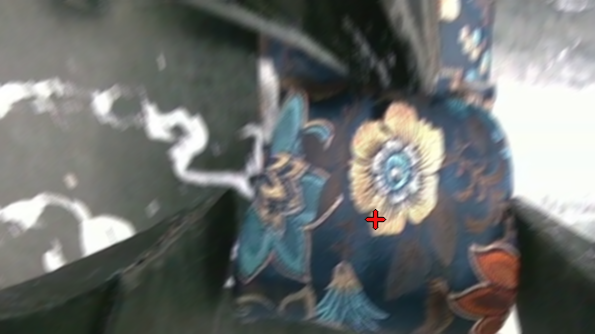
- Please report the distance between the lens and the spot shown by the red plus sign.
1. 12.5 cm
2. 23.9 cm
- 1.
